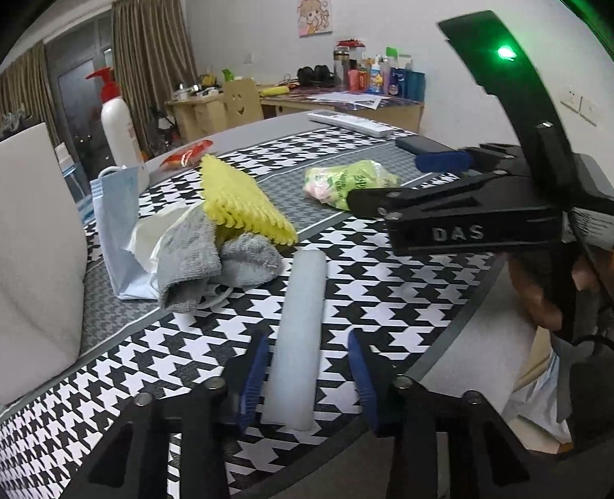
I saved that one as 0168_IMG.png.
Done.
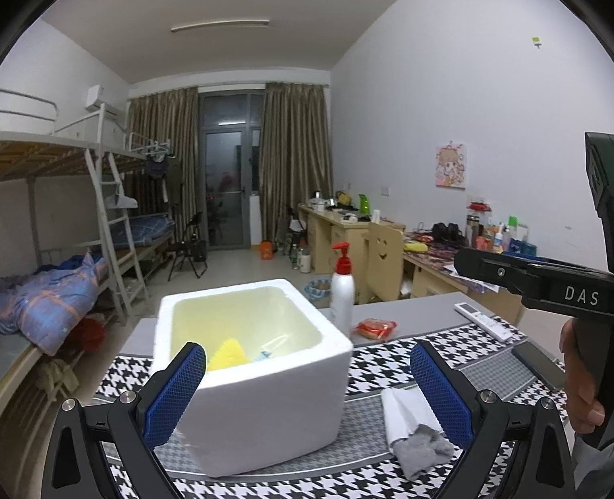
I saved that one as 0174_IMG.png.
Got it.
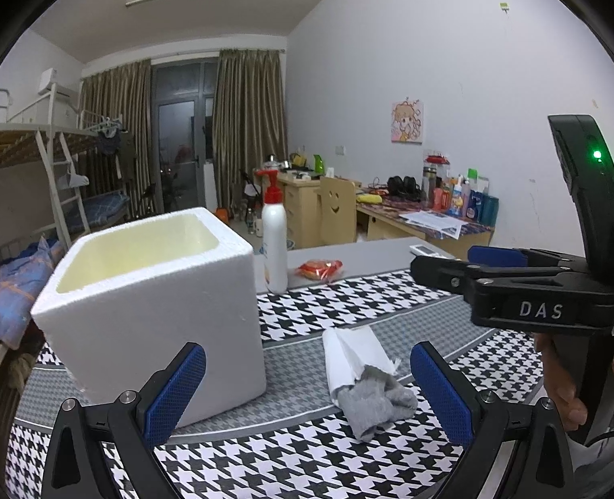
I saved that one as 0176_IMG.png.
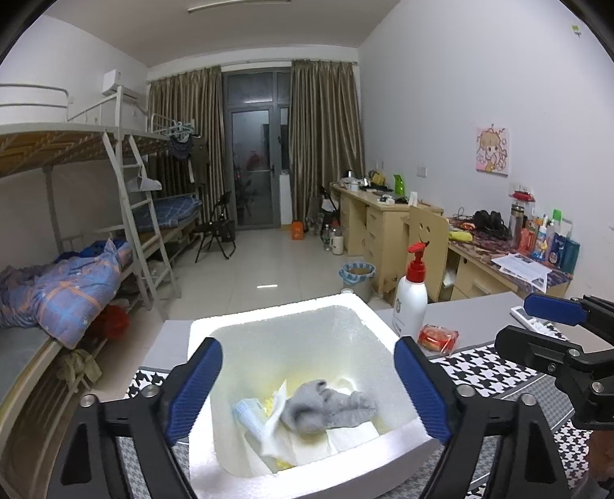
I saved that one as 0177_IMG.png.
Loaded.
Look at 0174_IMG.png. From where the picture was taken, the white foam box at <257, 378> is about 16.2cm away.
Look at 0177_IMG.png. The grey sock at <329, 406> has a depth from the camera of 20.8cm.
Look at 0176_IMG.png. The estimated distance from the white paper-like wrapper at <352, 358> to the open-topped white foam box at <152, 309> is 19.6cm.
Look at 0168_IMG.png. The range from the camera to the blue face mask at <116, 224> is 13.6cm.
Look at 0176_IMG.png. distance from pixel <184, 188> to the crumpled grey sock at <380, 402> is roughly 398.6cm
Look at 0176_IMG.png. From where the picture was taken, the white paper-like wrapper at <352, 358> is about 23.9cm away.
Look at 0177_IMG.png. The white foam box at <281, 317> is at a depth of 22.9cm.
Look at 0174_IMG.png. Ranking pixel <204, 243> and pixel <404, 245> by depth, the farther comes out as pixel <204, 243>.
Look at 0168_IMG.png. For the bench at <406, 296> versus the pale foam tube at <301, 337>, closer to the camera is the pale foam tube.
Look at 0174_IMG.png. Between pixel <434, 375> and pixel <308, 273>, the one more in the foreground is pixel <434, 375>.
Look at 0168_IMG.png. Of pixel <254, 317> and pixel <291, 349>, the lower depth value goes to pixel <291, 349>.
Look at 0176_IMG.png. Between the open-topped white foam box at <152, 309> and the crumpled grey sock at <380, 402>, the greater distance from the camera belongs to the crumpled grey sock.
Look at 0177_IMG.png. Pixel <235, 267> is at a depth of 259.1cm.
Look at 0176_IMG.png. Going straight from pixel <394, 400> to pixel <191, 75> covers 432.8cm.
